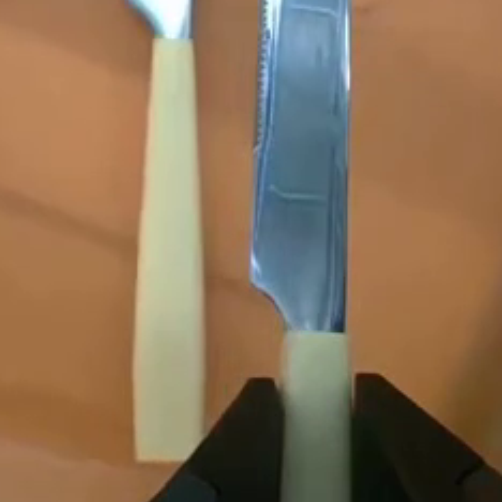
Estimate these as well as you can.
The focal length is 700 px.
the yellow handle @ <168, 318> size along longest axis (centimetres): 11.3
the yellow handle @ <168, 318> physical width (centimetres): 1.7
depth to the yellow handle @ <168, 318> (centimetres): 18.7
